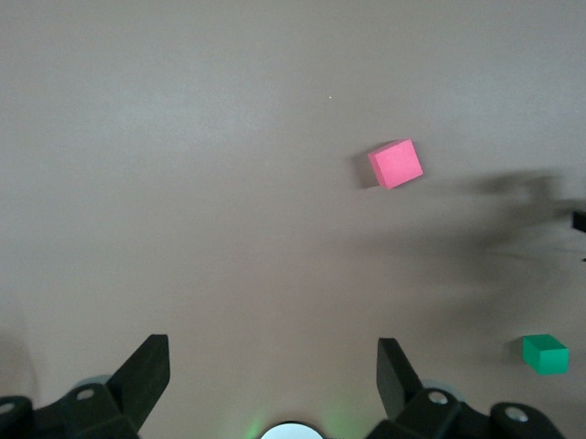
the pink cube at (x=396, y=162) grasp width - 6.8cm
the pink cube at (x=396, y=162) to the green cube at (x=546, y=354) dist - 44.7cm
